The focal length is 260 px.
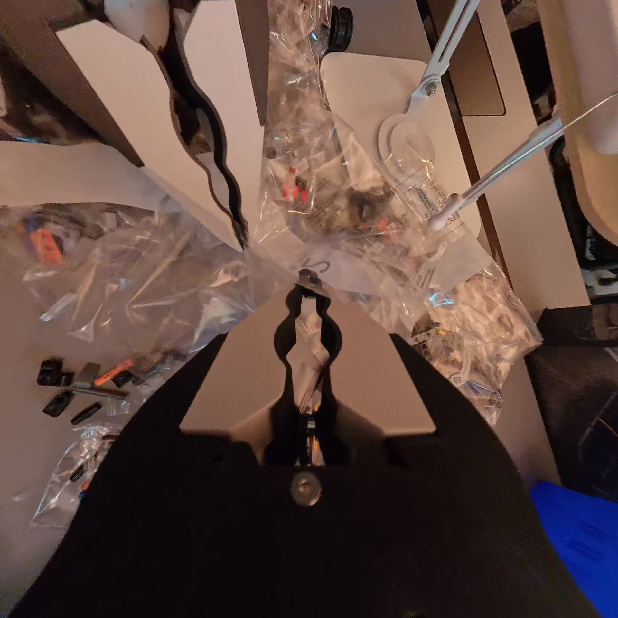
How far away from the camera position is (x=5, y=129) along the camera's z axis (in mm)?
159

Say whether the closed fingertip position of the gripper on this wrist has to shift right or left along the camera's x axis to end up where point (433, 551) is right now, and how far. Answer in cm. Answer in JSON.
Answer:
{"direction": "right", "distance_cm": 2.0}

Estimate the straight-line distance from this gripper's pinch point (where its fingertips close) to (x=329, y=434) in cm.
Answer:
12.4

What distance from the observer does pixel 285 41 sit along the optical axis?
23.4 centimetres

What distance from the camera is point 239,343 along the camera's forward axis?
0.09m

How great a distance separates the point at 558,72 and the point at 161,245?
0.863ft

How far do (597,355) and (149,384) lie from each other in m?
0.42

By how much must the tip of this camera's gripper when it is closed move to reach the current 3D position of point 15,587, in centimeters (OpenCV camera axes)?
(-17.3, 17.9, 0.0)

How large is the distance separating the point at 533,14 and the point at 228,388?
9.107 feet

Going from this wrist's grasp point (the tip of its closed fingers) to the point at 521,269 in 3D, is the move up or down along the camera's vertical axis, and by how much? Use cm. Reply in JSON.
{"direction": "up", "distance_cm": 3.8}

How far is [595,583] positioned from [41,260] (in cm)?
48.8

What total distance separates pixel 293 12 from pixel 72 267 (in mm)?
278

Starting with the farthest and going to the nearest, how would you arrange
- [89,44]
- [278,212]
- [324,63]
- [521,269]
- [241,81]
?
1. [521,269]
2. [324,63]
3. [278,212]
4. [241,81]
5. [89,44]

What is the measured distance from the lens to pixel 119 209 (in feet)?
0.60

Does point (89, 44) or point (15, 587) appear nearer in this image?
point (89, 44)

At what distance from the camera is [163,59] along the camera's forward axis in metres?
0.12

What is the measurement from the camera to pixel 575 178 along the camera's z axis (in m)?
0.14

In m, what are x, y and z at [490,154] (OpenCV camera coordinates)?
(0.241, -0.206, 0.345)

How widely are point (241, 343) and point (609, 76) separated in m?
0.19

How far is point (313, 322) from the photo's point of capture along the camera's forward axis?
0.23m

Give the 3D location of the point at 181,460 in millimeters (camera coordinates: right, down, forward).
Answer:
(-28, 33, 57)

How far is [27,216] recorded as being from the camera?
17.1 centimetres

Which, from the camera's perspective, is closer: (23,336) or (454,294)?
(23,336)

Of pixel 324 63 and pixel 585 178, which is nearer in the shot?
pixel 585 178

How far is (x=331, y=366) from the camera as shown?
0.267ft

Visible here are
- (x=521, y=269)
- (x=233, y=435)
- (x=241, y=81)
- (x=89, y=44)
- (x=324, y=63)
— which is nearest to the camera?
(x=233, y=435)

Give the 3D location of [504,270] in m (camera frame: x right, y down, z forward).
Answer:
(0.251, -0.050, 0.333)
